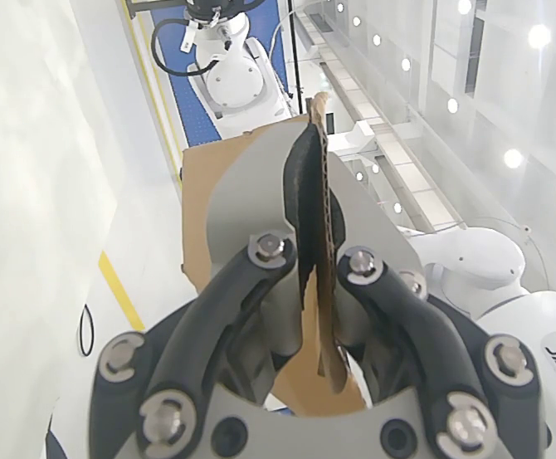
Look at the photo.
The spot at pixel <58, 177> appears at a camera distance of 47.5 centimetres.
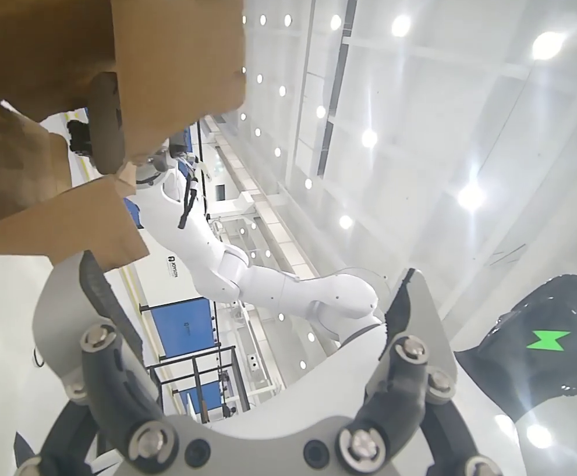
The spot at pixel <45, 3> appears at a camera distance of 9.1 centimetres.
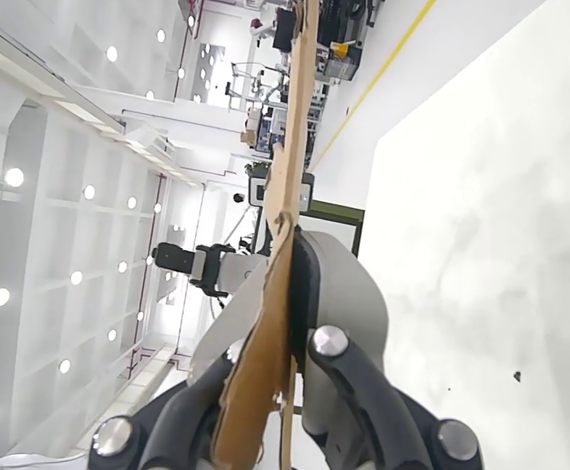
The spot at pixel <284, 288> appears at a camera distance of 10.4 centimetres.
